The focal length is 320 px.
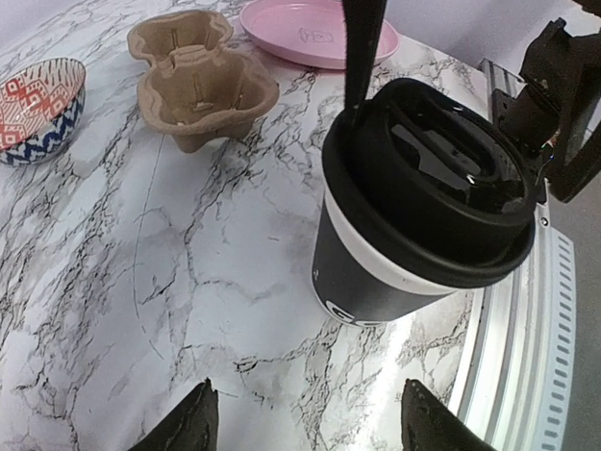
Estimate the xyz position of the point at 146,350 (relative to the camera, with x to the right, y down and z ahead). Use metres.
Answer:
(-0.091, 0.073, 0.167)

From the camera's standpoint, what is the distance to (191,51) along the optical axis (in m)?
0.251

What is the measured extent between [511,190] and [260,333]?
15.0 cm

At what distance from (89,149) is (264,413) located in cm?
24.6

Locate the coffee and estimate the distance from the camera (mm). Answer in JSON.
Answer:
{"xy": [415, 214], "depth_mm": 90}

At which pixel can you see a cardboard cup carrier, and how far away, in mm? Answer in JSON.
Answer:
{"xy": [199, 80], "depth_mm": 256}

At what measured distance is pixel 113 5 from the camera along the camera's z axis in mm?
393

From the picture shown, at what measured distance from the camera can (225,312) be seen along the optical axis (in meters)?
0.187

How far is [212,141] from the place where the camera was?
25.3 centimetres

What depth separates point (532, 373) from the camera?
18.8 cm

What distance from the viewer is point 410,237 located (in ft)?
0.309

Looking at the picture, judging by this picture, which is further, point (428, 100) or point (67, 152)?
point (67, 152)

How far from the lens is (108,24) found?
0.355m

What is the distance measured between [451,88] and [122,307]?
41.5 cm

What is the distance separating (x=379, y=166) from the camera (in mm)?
95

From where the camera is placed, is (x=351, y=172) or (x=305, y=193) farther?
(x=305, y=193)

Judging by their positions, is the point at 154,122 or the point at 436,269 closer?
the point at 436,269

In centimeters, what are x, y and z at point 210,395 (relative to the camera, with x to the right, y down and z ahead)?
(-2.8, 5.2, 8.8)

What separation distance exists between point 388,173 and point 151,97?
199 mm
